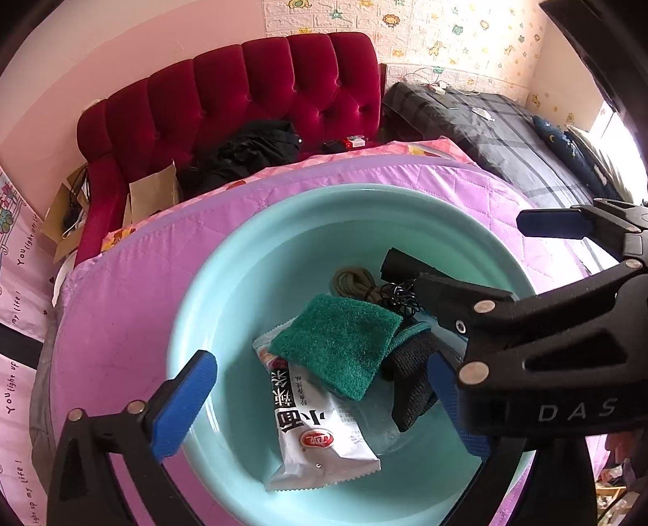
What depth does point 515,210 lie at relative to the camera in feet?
1.000

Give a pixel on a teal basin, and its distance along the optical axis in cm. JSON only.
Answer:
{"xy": [201, 307], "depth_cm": 15.4}

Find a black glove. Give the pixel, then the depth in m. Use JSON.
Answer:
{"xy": [411, 382], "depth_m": 0.134}

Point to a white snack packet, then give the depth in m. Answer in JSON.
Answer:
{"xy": [316, 431], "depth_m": 0.117}

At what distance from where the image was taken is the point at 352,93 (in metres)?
0.870

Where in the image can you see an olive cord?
[352,281]

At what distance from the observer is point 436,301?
9.7cm

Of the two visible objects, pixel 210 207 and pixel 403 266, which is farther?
pixel 210 207

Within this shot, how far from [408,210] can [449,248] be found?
48 millimetres

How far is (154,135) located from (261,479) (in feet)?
3.339

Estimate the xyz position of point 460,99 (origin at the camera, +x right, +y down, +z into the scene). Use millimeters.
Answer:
(706, -864, 979)

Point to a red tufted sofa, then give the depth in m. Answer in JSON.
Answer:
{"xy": [250, 93], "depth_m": 0.756}

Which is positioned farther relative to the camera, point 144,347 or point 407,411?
point 144,347

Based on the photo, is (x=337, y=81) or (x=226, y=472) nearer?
(x=226, y=472)

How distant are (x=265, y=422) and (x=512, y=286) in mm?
226

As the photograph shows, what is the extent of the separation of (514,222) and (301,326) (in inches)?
13.29

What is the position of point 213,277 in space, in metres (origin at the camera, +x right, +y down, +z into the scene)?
(-0.076, 0.009, 0.163)

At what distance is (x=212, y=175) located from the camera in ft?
2.301

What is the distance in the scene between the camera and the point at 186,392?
3.05 inches

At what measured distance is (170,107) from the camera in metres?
0.653

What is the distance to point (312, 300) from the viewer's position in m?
0.193

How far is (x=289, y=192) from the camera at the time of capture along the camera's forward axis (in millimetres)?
322
